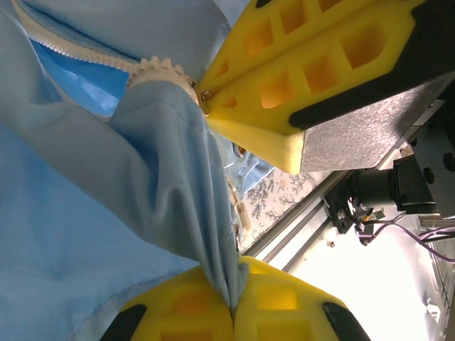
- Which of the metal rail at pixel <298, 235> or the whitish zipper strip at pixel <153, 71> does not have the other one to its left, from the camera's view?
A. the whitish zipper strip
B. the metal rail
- A
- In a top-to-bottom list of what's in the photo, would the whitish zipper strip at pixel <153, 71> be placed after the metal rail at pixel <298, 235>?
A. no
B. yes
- A
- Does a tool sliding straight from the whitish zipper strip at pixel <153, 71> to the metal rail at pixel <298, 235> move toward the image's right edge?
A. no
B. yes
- B
